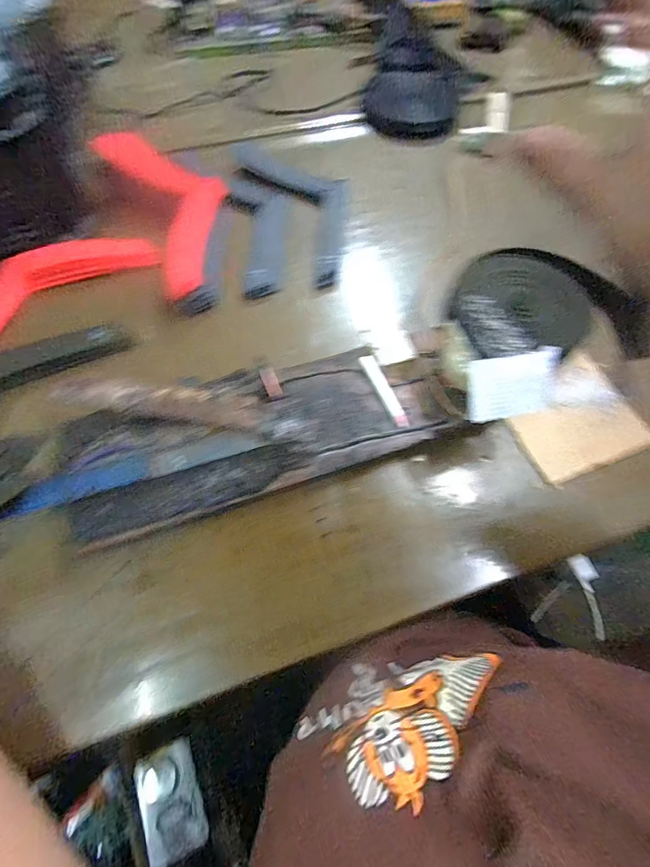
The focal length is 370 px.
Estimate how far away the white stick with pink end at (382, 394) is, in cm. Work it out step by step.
Edge pixels: (363, 356), (405, 427)
True span ≈ 10.2 cm
Span in the image = √((405 - 363)² + (427 - 356)²) = 82 px
Distance = focal length × true span / span in the image = 370 × 10.2 / 82 = 46.0 cm
